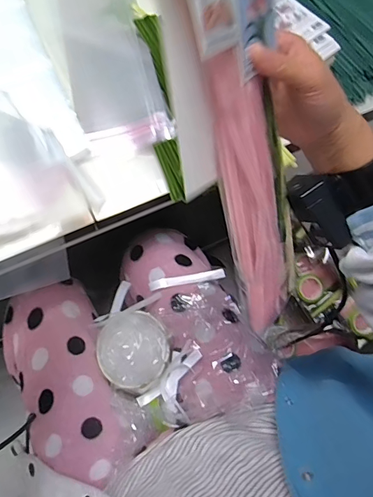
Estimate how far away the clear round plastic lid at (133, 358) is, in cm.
52.6
